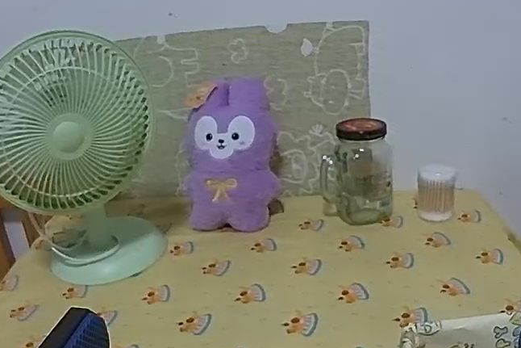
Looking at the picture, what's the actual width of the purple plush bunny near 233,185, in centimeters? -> 12.3 cm
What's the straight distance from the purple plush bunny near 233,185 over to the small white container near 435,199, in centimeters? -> 29.0 cm
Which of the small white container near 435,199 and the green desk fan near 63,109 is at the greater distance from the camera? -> the small white container
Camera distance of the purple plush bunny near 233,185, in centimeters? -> 69.6 cm
